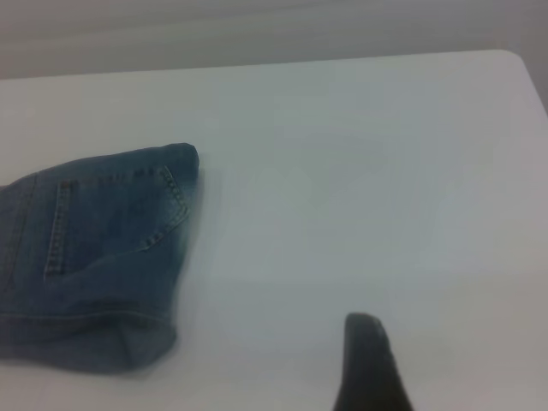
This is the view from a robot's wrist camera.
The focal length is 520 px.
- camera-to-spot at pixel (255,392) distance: 44.6 centimetres
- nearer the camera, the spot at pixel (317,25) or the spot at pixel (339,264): the spot at pixel (339,264)
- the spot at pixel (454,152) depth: 59.6 centimetres
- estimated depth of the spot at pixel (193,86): 73.9 centimetres
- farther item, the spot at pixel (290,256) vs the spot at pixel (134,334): the spot at pixel (290,256)
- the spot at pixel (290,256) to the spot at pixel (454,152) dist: 22.9 centimetres
